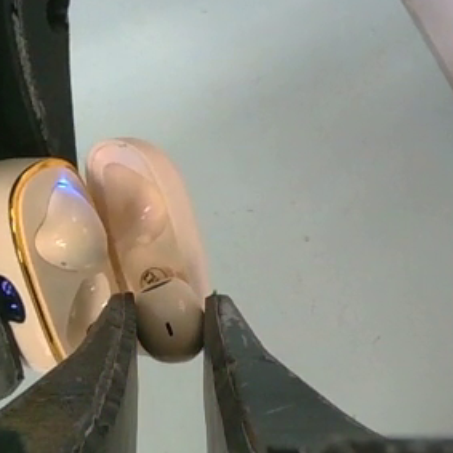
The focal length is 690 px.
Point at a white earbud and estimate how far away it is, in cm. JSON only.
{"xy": [68, 240], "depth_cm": 14.0}
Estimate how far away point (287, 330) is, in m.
0.56
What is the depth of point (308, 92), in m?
0.62
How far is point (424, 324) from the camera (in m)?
0.61
